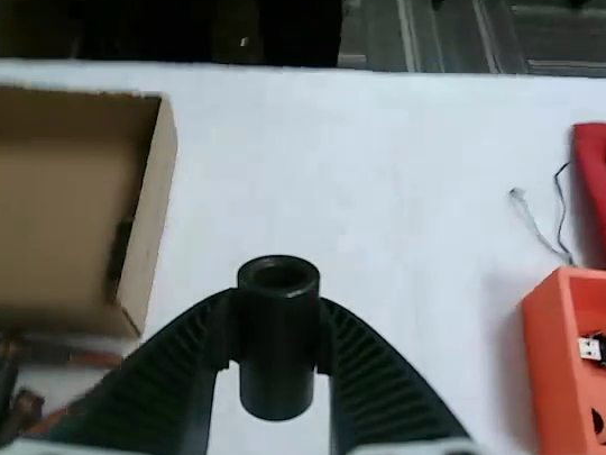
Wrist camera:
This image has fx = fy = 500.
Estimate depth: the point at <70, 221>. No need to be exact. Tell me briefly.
Maybe 0.35 meters.
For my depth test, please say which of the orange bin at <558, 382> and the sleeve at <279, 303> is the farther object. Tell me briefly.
Looks like the orange bin.
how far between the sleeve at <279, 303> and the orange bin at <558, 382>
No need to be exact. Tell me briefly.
Looks like 0.23 meters.
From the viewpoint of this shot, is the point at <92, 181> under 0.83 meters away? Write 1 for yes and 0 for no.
1
